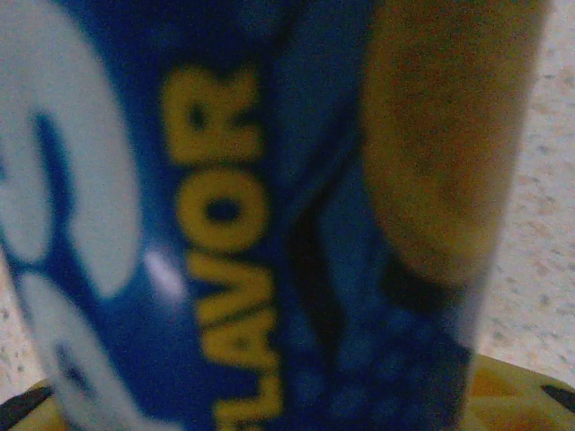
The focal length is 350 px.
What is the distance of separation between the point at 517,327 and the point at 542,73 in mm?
67

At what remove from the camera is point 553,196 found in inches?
3.40

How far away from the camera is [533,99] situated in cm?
8.0

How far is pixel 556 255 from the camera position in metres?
0.091

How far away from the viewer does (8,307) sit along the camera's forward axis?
0.110 meters

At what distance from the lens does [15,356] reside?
116 millimetres

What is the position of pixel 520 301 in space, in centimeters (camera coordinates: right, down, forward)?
(6.4, 2.3, 9.6)

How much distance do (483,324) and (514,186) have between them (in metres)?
0.040

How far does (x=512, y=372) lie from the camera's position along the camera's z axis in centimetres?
6.8

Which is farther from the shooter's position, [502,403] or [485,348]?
[485,348]

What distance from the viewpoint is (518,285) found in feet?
0.310

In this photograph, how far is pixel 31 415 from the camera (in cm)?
5.6

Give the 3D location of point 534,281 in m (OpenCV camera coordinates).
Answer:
(0.066, 0.017, 0.094)

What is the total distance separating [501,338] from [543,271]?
0.073 ft

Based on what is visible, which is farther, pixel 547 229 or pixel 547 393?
pixel 547 229

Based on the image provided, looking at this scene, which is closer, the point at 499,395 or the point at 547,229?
the point at 499,395

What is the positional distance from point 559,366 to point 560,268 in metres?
0.032

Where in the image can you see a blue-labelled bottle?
(225, 224)
